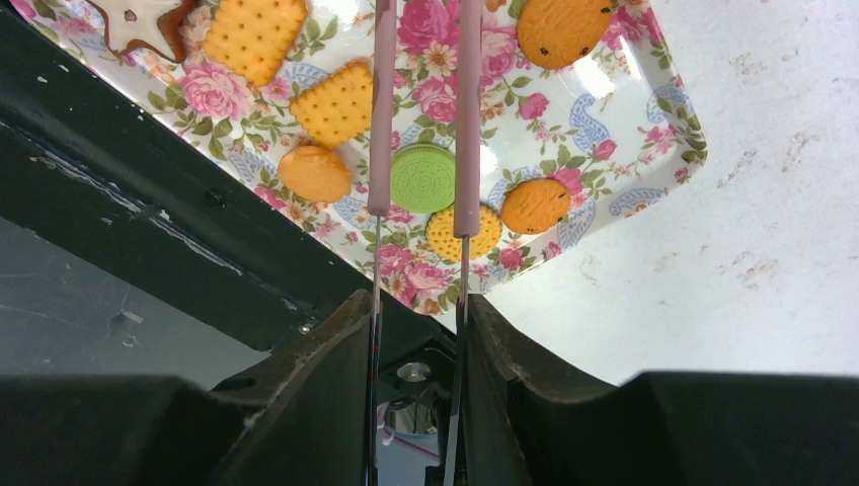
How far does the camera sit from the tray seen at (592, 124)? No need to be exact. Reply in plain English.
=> From the viewpoint of this photo, the tray seen at (592, 124) is 24 cm away.
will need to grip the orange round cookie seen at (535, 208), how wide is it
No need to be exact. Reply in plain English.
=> Width-wise, the orange round cookie seen at (535, 208) comes in at 4 cm.
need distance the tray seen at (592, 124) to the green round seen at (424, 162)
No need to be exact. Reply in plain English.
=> Measured in 3D, the distance from the tray seen at (592, 124) to the green round seen at (424, 162) is 10 cm.
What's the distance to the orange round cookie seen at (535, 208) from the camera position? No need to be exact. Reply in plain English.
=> In this image, the depth of the orange round cookie seen at (535, 208) is roughly 27 cm.
